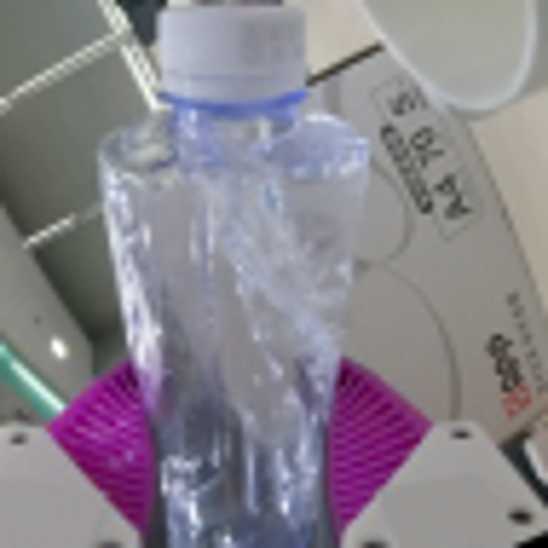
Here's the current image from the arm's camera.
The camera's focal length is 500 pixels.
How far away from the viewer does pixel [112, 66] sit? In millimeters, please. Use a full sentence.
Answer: The range from the camera to pixel [112, 66] is 4487 mm.
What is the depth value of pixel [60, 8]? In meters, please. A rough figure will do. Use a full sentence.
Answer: In camera coordinates, pixel [60, 8] has a depth of 4.12 m.
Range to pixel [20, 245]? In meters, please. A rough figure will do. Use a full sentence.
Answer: Seen from the camera, pixel [20, 245] lies at a depth of 4.81 m.
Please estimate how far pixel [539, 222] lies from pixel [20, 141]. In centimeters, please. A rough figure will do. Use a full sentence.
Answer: Taking depth into account, pixel [539, 222] and pixel [20, 141] are 526 cm apart.
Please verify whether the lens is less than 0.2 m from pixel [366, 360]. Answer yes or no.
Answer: No
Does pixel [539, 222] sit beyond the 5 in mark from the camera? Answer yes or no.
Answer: Yes
